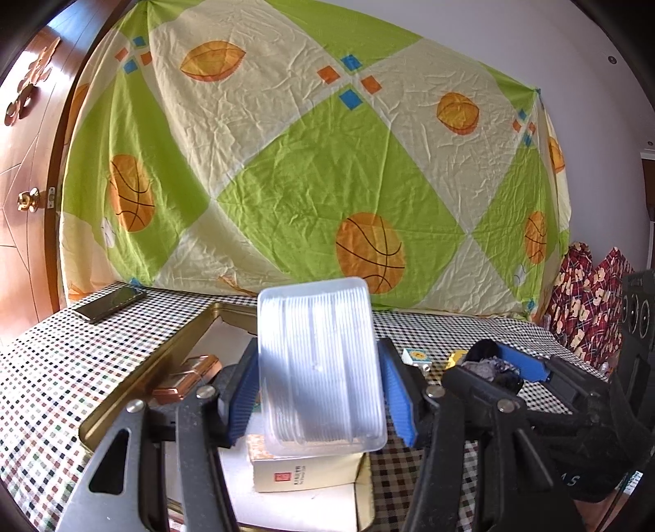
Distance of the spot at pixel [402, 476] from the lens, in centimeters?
15.6 centimeters
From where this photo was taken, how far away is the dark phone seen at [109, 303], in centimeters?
33.7 centimeters
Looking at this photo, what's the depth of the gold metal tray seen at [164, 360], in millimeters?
209 millimeters
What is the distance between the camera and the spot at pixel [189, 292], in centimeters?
48.0 centimeters
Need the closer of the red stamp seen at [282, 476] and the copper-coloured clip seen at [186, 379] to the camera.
The red stamp
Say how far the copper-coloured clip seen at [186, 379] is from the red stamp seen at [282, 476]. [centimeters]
12.5 centimeters
